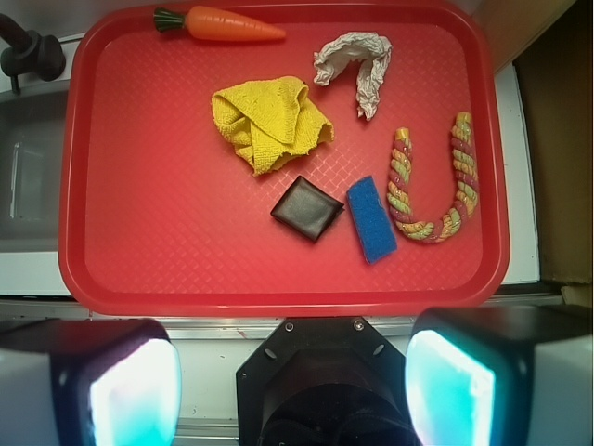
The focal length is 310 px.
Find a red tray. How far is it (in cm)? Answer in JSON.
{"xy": [168, 252], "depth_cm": 29.3}
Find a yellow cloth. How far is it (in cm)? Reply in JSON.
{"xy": [271, 124], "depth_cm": 26.4}
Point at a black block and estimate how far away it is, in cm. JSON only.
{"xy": [306, 209], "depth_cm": 26.8}
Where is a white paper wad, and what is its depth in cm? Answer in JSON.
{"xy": [370, 76], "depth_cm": 26.9}
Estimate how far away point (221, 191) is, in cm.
29.5
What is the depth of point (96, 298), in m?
0.281
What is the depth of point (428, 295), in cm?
27.6
